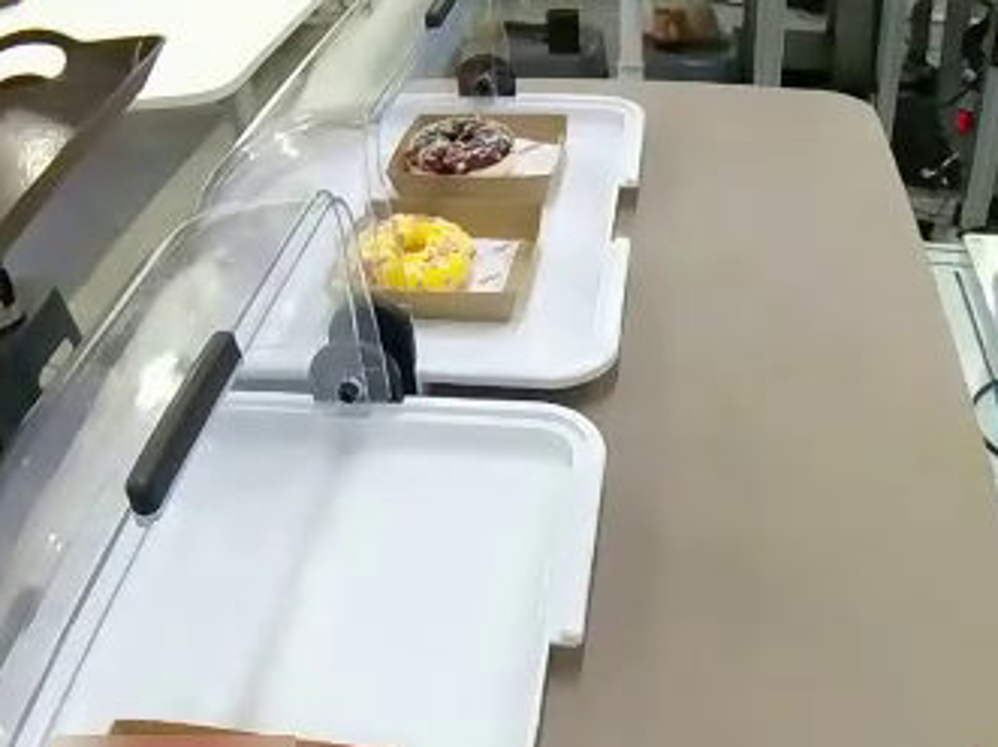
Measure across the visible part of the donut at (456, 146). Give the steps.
Physical size ≈ 9.0 cm
Opposite edges: (411, 144), (514, 144)
Apparent size = 514 − 411 = 103 px
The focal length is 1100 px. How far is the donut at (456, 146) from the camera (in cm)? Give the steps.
Distance from the camera = focal length × physical size ÷ apparent size = 1100 × 9.0 ÷ 103 = 96.1 cm
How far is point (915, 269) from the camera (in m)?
0.82
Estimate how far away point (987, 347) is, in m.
1.00
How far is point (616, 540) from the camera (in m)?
0.61
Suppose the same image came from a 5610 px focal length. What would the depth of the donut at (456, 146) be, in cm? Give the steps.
Distance from the camera = focal length × physical size ÷ apparent size = 5610 × 9.0 ÷ 103 = 490.2 cm
